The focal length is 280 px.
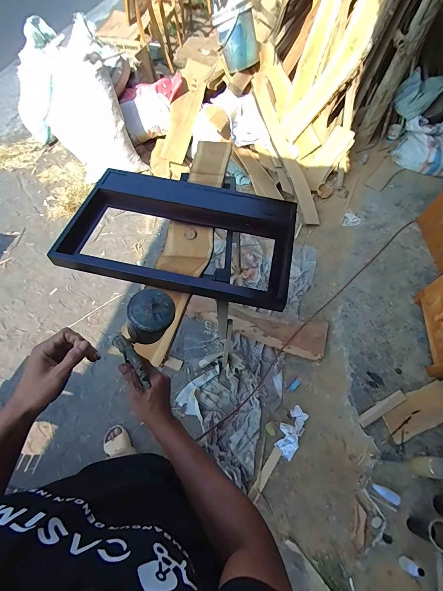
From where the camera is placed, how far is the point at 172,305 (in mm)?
497

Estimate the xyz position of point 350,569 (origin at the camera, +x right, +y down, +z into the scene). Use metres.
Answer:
(0.499, 1.056, 1.061)

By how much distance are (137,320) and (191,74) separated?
2525mm

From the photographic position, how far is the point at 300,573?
1084mm

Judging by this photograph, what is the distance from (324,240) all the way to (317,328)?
69.1 cm

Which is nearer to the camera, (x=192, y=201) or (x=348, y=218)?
(x=192, y=201)

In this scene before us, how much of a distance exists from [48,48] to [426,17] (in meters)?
2.43

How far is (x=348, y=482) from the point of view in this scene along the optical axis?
3.976ft

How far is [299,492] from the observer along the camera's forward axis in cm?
122.8

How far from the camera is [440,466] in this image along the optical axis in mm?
1079

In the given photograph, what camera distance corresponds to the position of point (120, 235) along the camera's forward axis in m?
1.94

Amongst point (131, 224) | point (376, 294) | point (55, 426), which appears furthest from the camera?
point (131, 224)

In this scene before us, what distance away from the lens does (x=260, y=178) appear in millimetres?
2141

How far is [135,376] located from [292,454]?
110.8cm

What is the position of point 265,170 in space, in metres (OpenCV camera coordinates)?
(0.324, -0.924, 2.037)

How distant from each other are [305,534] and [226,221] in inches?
52.02

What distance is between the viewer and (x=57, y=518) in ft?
0.83

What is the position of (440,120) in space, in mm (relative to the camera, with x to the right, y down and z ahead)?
(1654, -1324, 2083)

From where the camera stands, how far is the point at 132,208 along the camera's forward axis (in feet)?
3.26

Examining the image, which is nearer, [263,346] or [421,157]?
[263,346]

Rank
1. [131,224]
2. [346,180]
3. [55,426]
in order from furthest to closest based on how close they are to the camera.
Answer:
1. [346,180]
2. [131,224]
3. [55,426]

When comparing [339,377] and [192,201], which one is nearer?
[192,201]

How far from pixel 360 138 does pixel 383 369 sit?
1.87m
